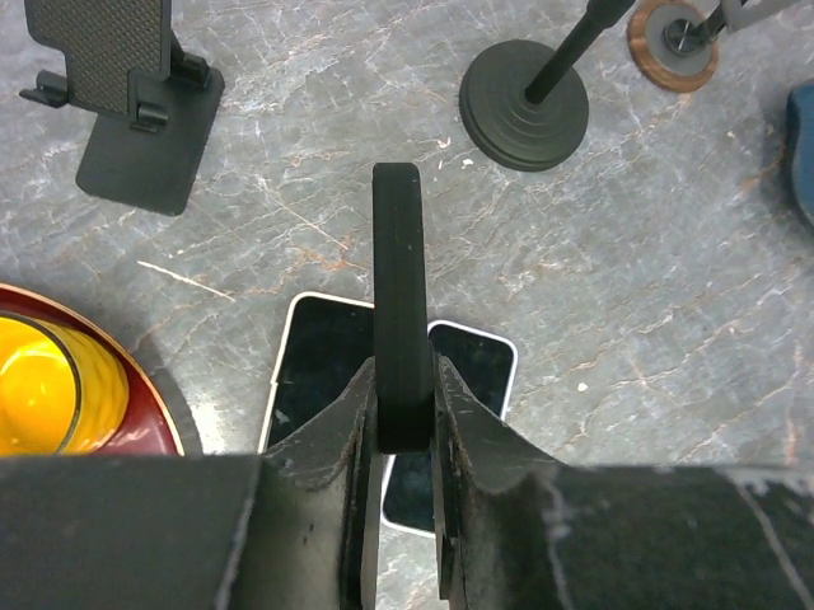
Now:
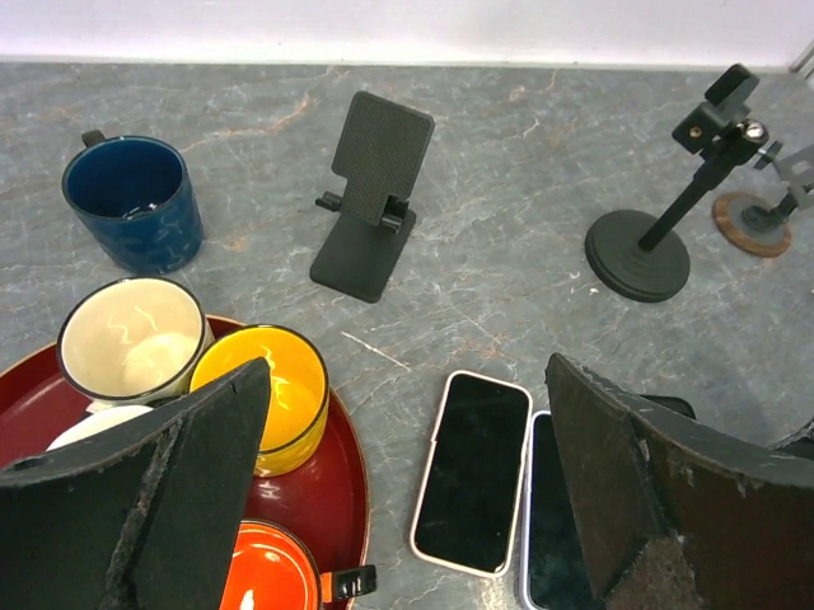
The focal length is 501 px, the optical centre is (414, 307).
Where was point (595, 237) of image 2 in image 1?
[470, 87]
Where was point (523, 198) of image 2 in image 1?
[377, 31]
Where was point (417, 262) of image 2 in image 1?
[233, 147]
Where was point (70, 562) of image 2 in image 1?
on the gripper
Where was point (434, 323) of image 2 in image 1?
[261, 233]
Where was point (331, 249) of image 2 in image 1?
[103, 144]
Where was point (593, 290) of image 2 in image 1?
[467, 161]
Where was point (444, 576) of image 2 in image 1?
hidden
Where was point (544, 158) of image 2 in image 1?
out of view
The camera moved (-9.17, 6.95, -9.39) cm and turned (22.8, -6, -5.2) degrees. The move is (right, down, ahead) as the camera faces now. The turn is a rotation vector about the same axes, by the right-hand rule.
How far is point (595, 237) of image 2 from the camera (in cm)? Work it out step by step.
Match in image 1: (470, 87)
Lens distortion: small
Corrected for the turn = (470, 87) rotated by (-22.8, 6, 5.2) degrees = (527, 305)
Shift in x = 527 − 595 = -68 px
Pixels from centre = 527 − 414 = 113 px
Depth = (focal length × move right − pixels from centre × move ahead) / shift = (501 × (-9.17) − 113 × (-9.39)) / (-68) = (-4594.17 − (-1061.07)) / (-68) = -3533.1 / (-68) = 52.0 cm
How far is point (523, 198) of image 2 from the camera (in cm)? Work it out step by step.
Match in image 1: (377, 31)
Lens distortion: small
Corrected for the turn = (377, 31) rotated by (-22.8, 6, 5.2) degrees = (445, 254)
Shift in x = 445 − 523 = -78 px
Pixels from centre = 445 − 414 = 31 px
Depth = (focal length × move right − pixels from centre × move ahead) / shift = (501 × (-9.17) − 31 × (-9.39)) / (-78) = (-4594.17 − (-291.09)) / (-78) = -4303.08 / (-78) = 55.2 cm
